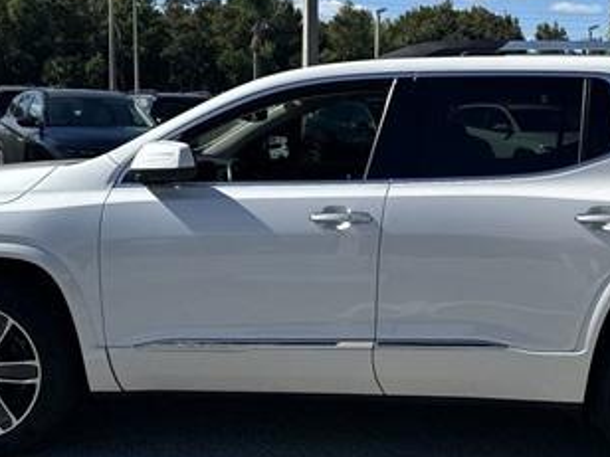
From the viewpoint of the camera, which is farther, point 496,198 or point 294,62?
point 294,62

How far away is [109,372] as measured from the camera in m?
4.45

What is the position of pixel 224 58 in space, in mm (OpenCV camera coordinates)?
(-5353, -11515, 68057)

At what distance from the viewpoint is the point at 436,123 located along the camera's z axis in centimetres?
429

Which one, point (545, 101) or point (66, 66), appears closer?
point (545, 101)

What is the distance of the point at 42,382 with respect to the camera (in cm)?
453

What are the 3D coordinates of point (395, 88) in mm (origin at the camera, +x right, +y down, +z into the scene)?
(397, -618, 4353)

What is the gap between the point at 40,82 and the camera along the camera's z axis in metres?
66.3

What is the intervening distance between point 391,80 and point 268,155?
65cm

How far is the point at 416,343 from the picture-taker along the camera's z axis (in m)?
4.15

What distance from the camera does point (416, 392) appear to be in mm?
4244

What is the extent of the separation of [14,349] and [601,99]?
9.18 feet

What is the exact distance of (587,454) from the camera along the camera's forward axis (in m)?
4.57

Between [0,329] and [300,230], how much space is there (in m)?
1.43

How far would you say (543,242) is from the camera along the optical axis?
400 centimetres

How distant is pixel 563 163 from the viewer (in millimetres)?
4120

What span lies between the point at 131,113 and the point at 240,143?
10.2 m

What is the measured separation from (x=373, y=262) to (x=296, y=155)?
0.68m

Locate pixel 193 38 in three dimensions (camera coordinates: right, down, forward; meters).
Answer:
(-7.88, -13.53, 71.86)

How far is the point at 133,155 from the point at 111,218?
31 centimetres
